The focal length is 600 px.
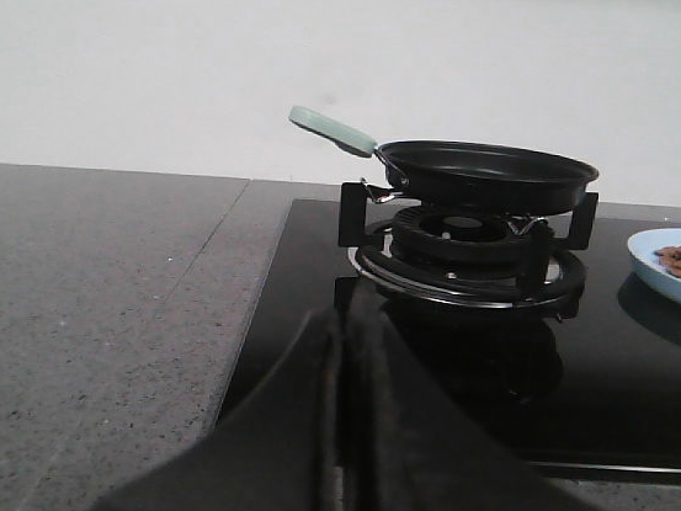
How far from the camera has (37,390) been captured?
0.30 m

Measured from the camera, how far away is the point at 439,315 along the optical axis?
0.39 m

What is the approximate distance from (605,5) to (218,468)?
74.4 centimetres

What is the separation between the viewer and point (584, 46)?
2.242ft

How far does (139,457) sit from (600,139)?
2.140 feet

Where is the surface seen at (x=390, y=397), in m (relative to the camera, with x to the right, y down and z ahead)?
(0.007, 0.020, 0.088)

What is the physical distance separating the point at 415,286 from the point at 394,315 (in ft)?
0.11

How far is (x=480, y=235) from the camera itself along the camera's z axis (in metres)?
0.44

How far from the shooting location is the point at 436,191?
0.39 metres

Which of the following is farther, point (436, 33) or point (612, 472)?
point (436, 33)

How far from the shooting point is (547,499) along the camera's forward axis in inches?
2.41

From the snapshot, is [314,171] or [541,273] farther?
[314,171]

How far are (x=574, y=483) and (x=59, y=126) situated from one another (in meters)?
0.68

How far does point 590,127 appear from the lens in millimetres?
718

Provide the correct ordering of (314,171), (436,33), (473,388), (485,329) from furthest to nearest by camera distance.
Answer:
(314,171), (436,33), (485,329), (473,388)

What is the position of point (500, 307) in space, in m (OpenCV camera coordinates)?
(0.105, 0.034, 0.397)

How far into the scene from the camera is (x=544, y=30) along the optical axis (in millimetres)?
677
